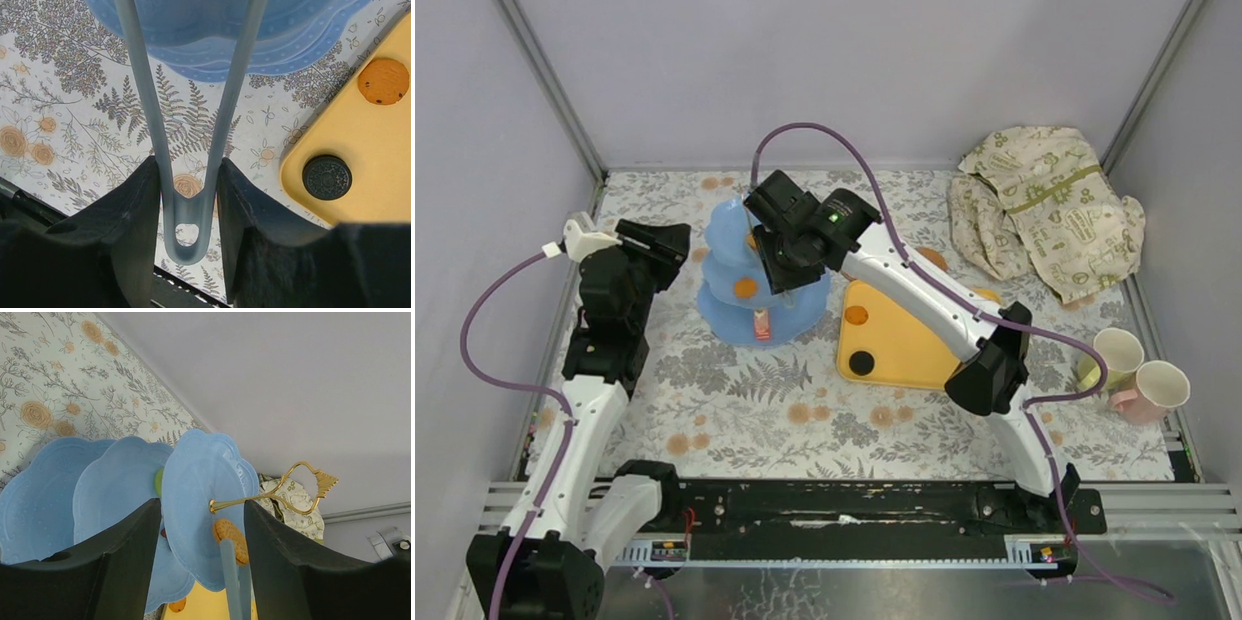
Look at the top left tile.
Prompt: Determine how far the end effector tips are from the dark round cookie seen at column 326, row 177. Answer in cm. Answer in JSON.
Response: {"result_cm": 23.1}

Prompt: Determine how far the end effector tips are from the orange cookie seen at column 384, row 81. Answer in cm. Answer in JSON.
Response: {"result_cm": 24.1}

